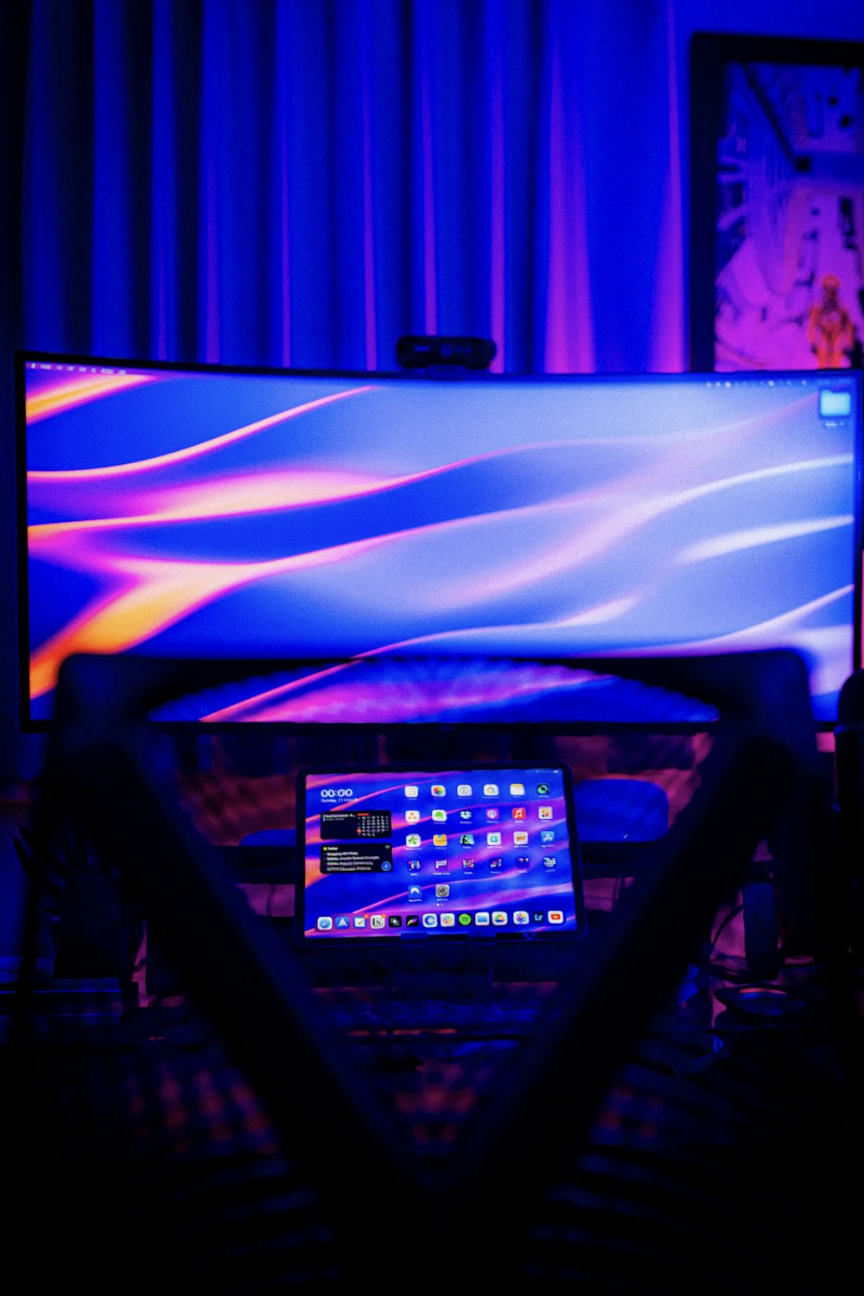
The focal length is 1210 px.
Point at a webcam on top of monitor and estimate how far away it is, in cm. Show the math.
Pixel: (444, 352)
Edge pixels: (397, 352), (496, 350)
Size in pixels = sqrt((496 - 397)^2 + (352 - 350)^2) = 99 px
Actual size: about 9.5 cm
Distance from the camera = focal length * actual size / size in pixels = 1210 * 9.5 / 99 = 116.1 cm
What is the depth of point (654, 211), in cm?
149.0
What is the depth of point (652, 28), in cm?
149.3
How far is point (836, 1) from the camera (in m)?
1.536
